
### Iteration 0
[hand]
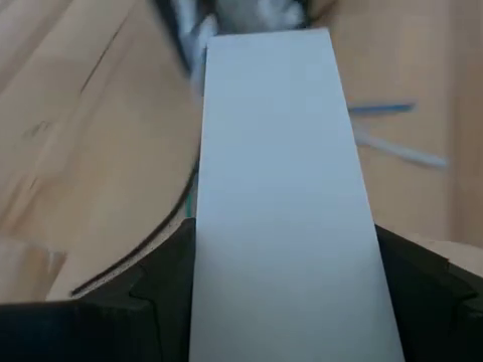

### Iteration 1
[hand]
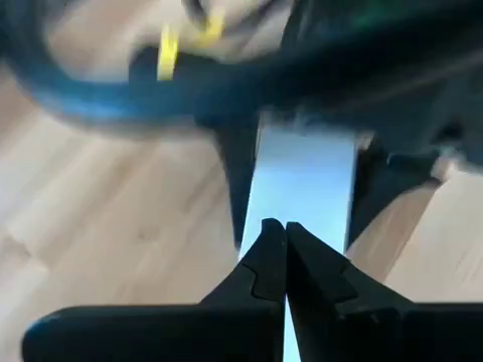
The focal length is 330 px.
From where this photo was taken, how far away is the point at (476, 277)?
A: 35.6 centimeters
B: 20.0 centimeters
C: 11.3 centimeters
B: 20.0 centimeters
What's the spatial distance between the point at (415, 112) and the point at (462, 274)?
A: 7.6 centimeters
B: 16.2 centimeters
B: 16.2 centimeters
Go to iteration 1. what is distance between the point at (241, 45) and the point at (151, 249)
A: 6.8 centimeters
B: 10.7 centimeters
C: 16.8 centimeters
C: 16.8 centimeters
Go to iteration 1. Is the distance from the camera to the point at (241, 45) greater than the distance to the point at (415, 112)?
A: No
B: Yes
B: Yes
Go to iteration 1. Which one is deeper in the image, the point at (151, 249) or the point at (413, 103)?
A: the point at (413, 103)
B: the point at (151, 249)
B: the point at (151, 249)
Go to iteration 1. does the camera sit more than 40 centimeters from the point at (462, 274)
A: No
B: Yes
A: No
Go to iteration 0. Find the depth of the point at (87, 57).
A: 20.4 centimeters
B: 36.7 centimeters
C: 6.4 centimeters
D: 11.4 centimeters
A: 20.4 centimeters
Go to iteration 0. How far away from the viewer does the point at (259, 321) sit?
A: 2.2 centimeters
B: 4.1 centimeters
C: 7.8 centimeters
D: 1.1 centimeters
C: 7.8 centimeters
